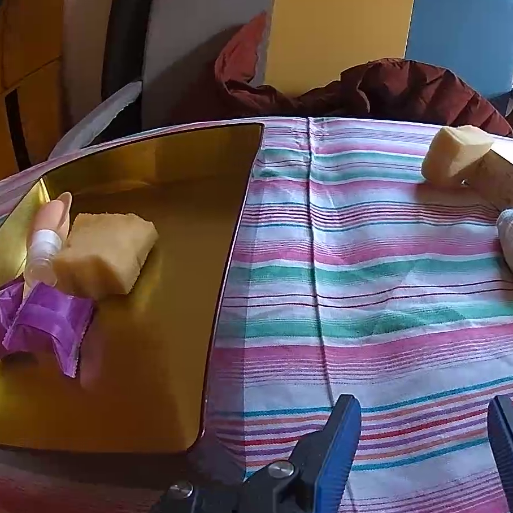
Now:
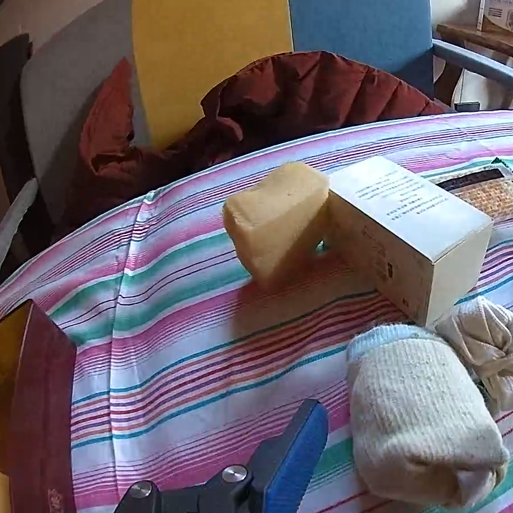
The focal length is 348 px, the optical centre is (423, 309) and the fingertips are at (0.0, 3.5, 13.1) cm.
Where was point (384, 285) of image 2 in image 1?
[507, 204]
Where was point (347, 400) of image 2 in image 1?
[497, 239]
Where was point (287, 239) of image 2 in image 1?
[468, 161]
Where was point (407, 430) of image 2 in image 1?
out of view
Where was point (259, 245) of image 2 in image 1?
[460, 155]
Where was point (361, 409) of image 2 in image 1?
out of view
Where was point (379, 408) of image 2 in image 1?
out of view
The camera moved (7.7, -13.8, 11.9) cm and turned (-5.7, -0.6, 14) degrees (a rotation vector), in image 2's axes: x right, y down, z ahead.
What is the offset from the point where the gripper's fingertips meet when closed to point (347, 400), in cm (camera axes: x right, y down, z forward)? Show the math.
Same point in image 1: (497, 239)
Lens distortion: small
Corrected for the turn = (497, 239) rotated by (5.7, 0.6, -14) degrees = (479, 185)
Disparity in y = 185 - 400 = -215 px
Pixels from centre = 185 - 309 = -124 px
Depth = (focal length × move down - pixels from centre × move ahead) / disparity = (348 × (-13.8) - (-124) × 11.9) / (-215) = (-4802.4 - (-1475.6)) / (-215) = -3326.8 / (-215) = 15.5 cm
Right of the camera ≈ -3.5 cm
Down from the camera ≈ 4.2 cm
From the fingertips = (right, down, depth) - fingertips = (-3.5, 4.2, 15.5) - (0.0, 3.5, 13.1) = (-3.5, 0.7, 2.4) cm
Would closing now pinch that exact spot? no
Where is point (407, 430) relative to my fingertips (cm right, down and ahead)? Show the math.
Same point in image 1: out of view, so can't triangulate
Depth ≈ 11.2 cm
Right of the camera = (x - centre x) × depth / focal length = (407 - 423) × 11.2 / 348 = -0.5 cm
Down from the camera = (y - centre y) × depth / focal length = (430 - 309) × 11.2 / 348 = 3.9 cm
From the fingertips = (right, down, depth) - fingertips = (-0.5, 3.9, 11.2) - (0.0, 3.5, 13.1) = (-0.5, 0.4, -1.9) cm
Would closing now pinch that exact spot? yes
